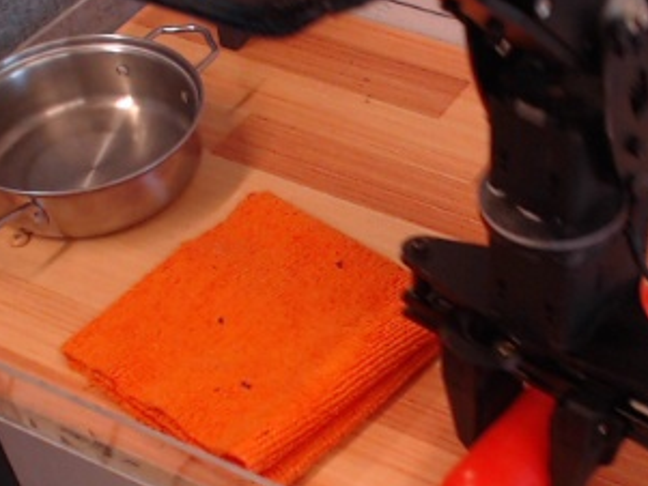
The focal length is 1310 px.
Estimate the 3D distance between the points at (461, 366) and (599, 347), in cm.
4.9
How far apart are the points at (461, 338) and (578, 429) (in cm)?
4.5
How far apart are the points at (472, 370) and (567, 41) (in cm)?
14.2
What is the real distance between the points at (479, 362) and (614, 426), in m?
0.046
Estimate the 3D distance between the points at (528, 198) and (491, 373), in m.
0.091
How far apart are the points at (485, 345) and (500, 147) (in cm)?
8.2
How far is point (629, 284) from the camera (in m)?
0.388
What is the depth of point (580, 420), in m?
0.375
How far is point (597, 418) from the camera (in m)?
0.371
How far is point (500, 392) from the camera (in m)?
0.423
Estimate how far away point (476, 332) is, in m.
0.398
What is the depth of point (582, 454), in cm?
38.4
